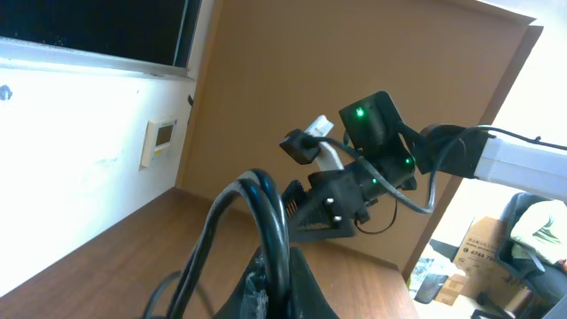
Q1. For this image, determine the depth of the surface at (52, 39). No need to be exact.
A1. 45cm.

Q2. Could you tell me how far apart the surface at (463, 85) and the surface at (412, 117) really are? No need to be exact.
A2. 16cm.

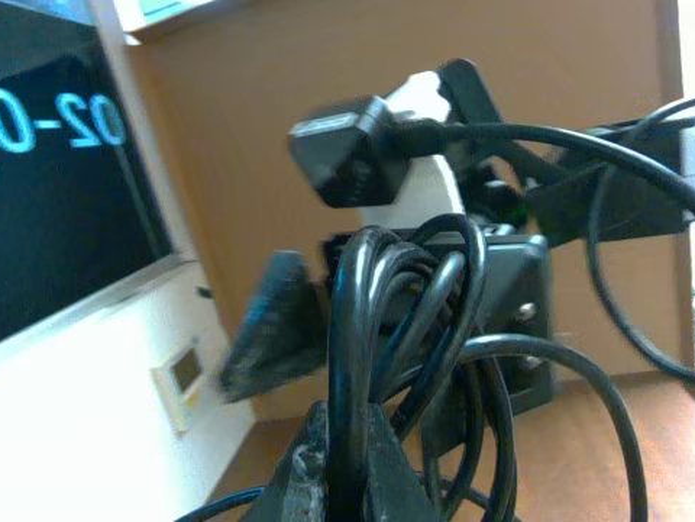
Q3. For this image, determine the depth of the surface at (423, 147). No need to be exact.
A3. 20cm.

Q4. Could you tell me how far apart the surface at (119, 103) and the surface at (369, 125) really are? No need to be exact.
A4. 84cm.

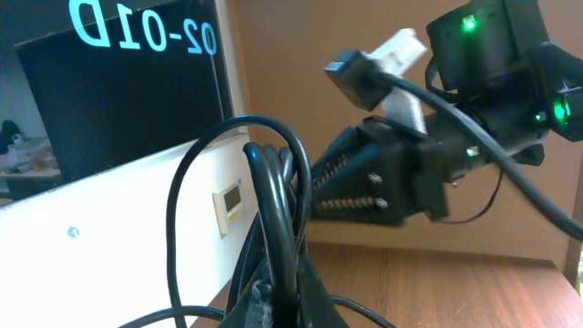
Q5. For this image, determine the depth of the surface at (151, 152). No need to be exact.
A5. 65cm.

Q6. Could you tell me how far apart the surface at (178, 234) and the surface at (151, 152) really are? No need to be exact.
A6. 19cm.

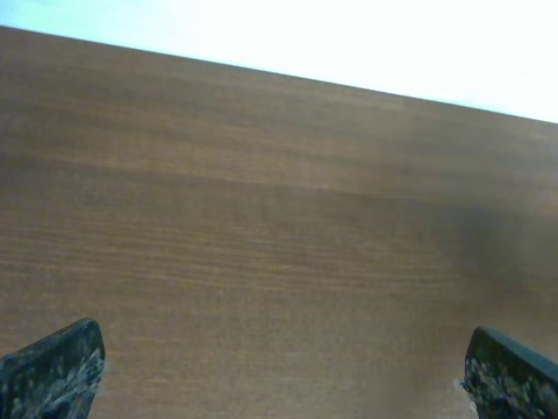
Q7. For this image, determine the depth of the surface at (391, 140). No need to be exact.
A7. 44cm.

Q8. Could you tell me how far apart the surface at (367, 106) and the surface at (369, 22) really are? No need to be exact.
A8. 10cm.

